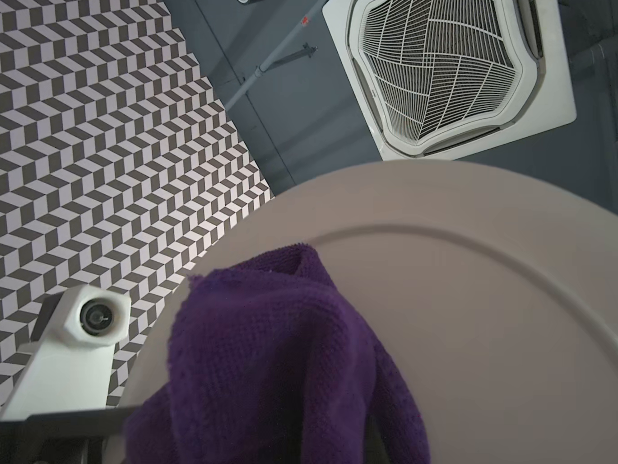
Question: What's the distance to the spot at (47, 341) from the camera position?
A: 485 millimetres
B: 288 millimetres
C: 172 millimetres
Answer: C

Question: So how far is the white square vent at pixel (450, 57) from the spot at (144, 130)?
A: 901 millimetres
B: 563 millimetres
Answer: A

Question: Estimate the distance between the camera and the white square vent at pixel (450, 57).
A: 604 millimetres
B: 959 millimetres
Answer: B

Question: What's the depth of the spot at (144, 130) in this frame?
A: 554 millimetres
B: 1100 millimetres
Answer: A

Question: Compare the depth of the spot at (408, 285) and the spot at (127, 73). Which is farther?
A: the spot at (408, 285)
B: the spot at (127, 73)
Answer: B

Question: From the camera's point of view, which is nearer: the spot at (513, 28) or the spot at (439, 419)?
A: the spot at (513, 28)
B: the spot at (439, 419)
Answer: B

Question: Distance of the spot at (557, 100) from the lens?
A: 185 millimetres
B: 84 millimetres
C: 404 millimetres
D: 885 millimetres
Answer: D

